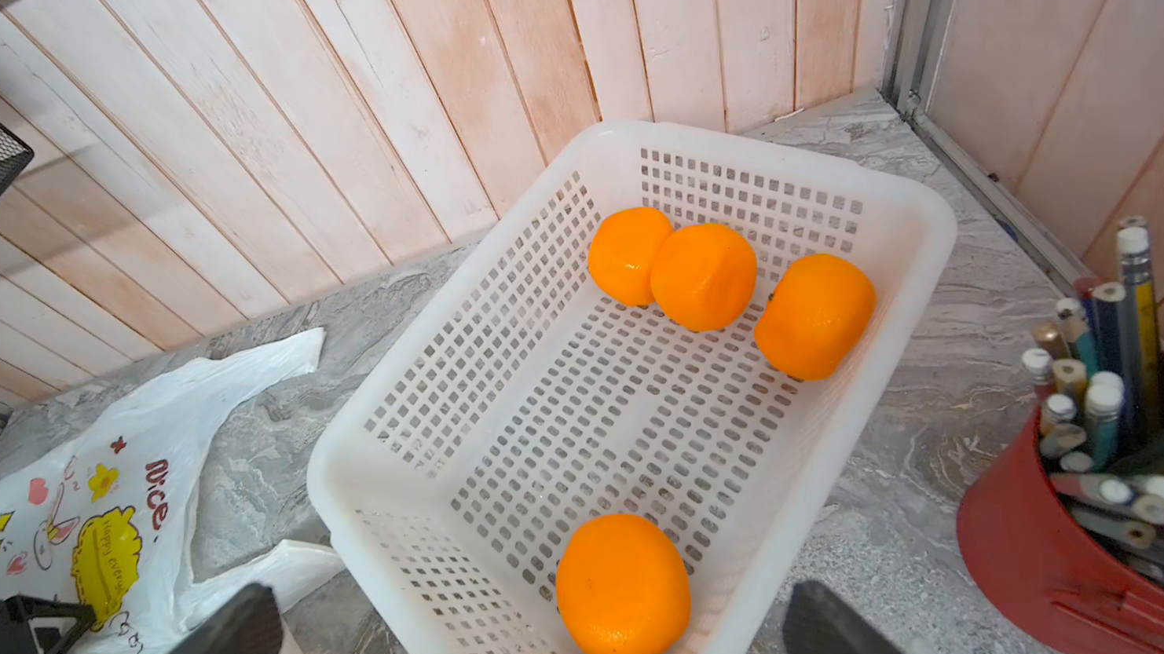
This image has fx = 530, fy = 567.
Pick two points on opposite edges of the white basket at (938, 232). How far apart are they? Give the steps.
Real size ≈ 26.7 cm
Edges: (415, 318), (808, 533)
Size in the image = √((808 - 415)² + (533 - 318)²) = 448 px
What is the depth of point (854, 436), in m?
0.241
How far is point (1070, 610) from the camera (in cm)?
21.4
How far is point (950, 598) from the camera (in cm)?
27.8
